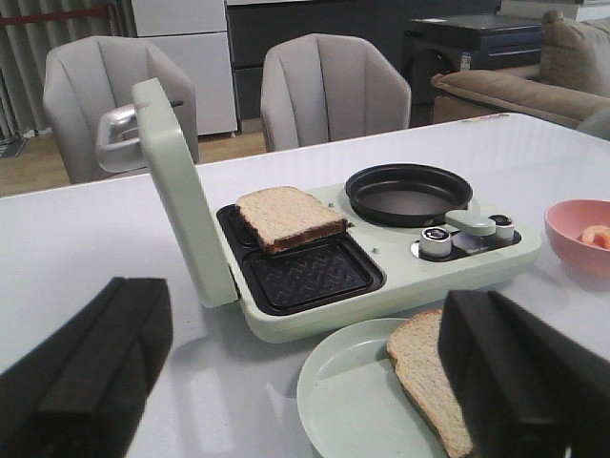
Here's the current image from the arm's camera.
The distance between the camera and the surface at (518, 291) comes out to 544 mm.
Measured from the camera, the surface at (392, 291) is 462 mm away.
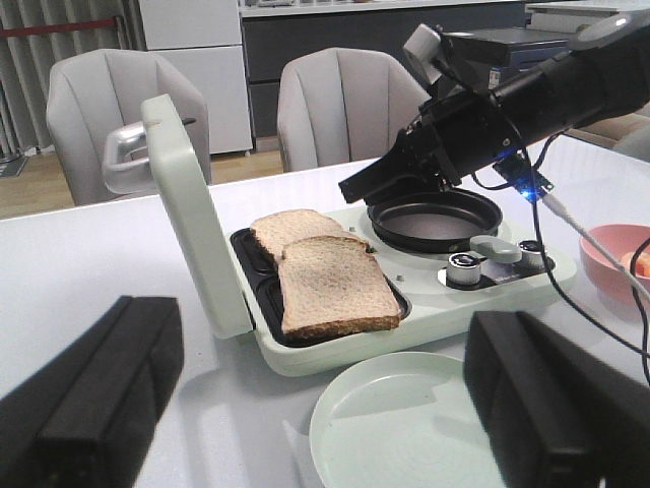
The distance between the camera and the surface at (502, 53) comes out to 2048 mm.
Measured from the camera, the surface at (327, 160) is 1487 mm away.
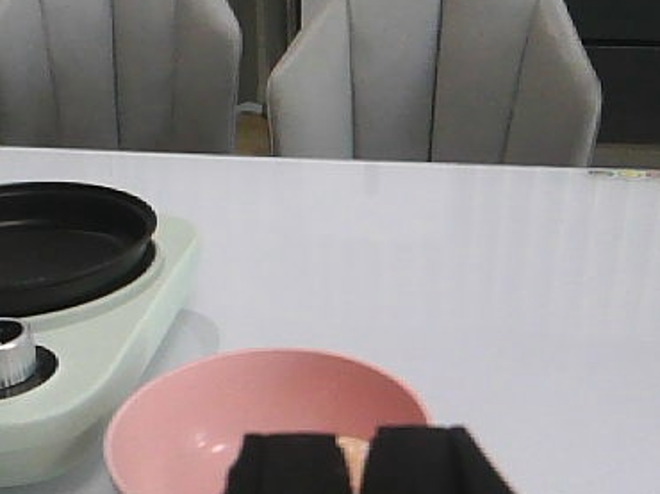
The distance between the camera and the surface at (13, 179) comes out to 838 mm.
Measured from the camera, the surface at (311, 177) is 858 mm away.
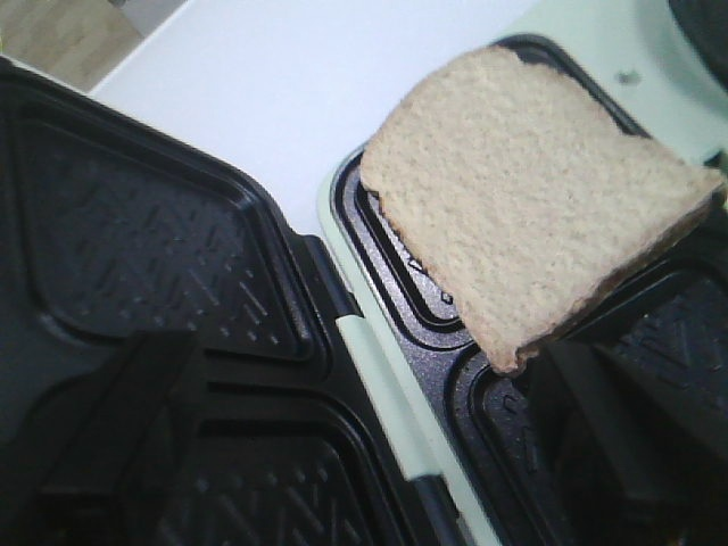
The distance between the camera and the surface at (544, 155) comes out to 229 mm.
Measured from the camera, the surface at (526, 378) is 225 mm away.
